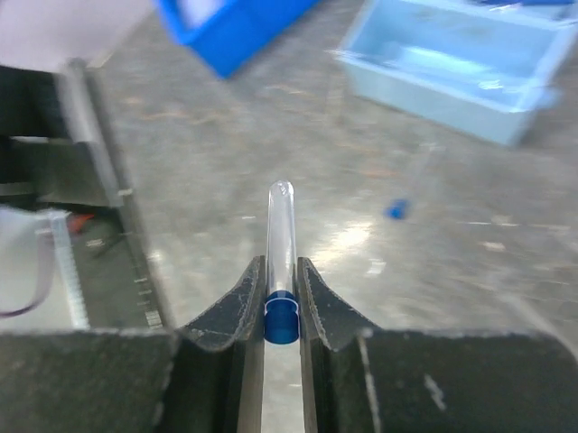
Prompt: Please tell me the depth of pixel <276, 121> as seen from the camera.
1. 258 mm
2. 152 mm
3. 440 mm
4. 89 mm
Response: 3. 440 mm

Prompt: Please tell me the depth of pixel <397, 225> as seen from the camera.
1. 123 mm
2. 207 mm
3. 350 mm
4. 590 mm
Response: 3. 350 mm

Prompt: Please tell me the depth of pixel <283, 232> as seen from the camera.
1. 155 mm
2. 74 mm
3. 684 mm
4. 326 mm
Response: 1. 155 mm

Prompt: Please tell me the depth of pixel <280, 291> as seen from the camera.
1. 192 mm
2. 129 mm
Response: 2. 129 mm

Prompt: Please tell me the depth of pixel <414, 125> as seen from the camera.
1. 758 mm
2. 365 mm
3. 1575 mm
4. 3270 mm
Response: 2. 365 mm

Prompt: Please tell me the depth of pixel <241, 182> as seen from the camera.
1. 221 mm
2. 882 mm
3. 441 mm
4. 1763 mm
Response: 3. 441 mm

